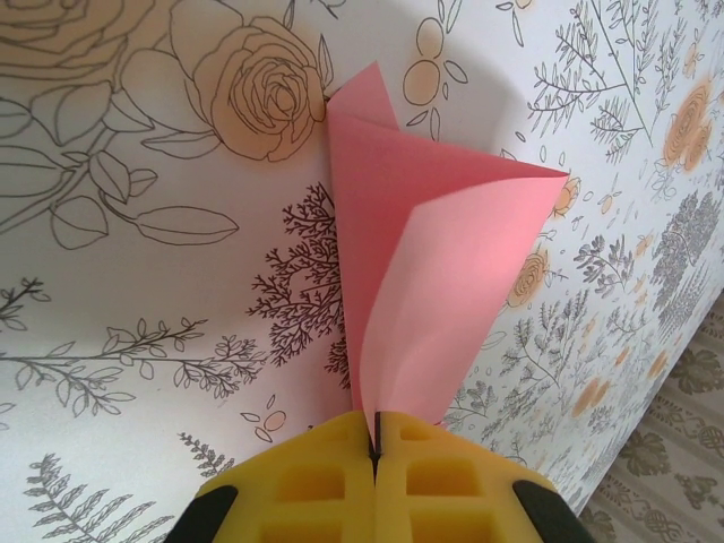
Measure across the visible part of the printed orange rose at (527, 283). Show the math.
Real size ≈ 2.7 cm
Opposite edges: (517, 305), (544, 251)
Size in the image = √((544 − 517)² + (305 − 251)²) = 60 px
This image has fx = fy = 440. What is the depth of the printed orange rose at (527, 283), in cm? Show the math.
Depth = focal length × real size ÷ size in the image = 440 × 2.7 ÷ 60 = 19.8 cm
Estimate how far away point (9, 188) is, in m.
0.068
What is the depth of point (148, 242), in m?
0.085
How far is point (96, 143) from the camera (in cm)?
7.3
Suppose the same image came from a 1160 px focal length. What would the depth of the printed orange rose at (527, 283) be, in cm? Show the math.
Depth = focal length × real size ÷ size in the image = 1160 × 2.7 ÷ 60 = 52.2 cm
